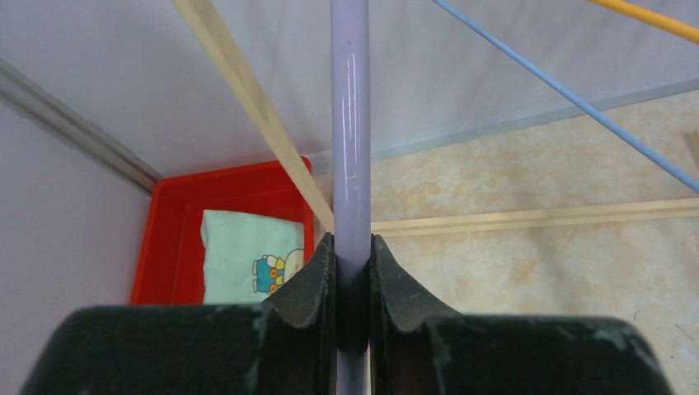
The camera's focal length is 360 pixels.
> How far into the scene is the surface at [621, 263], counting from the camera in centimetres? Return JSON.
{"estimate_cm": 51.9}
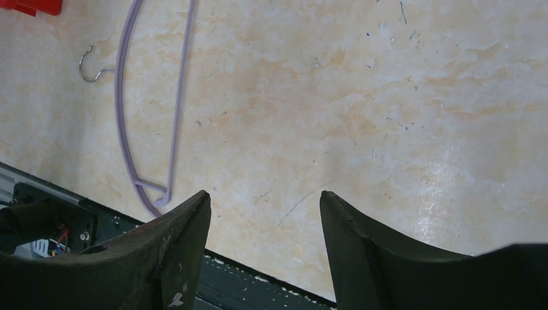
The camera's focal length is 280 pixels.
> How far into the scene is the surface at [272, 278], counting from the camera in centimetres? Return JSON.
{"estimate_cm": 35.5}
